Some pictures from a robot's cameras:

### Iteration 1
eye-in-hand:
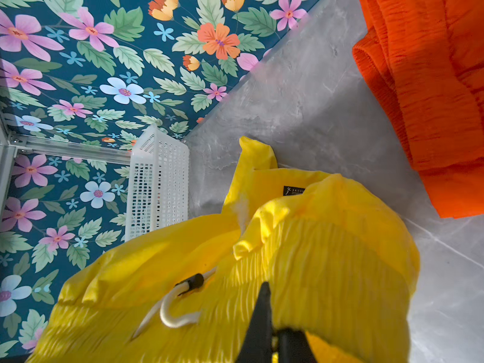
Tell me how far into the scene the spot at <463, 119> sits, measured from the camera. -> 0.127 meters
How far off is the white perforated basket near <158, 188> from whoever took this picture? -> 0.542 meters
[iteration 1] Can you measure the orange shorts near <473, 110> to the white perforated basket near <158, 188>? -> 0.564 meters

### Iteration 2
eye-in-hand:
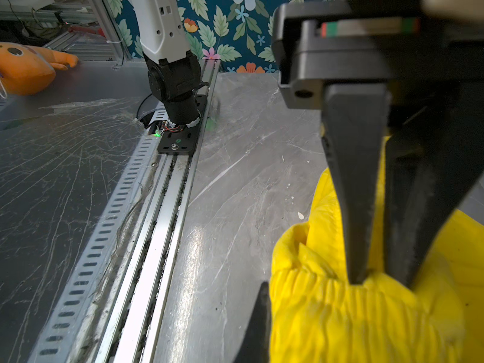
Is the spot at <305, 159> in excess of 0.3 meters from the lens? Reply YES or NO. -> YES
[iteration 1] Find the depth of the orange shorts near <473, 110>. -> 0.122 meters
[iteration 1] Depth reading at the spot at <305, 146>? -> 0.297 meters
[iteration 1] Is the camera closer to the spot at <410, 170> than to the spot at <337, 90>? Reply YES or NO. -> YES
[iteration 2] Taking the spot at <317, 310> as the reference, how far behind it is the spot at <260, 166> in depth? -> 0.340 meters
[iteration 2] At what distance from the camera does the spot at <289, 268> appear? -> 0.079 meters
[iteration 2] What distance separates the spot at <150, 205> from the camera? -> 0.366 meters
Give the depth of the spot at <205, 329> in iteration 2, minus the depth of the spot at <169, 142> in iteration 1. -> -0.331 meters
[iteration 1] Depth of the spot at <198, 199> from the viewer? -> 0.567 meters
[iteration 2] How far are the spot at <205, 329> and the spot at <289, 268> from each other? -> 0.231 meters
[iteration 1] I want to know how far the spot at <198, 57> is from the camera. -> 0.428 meters
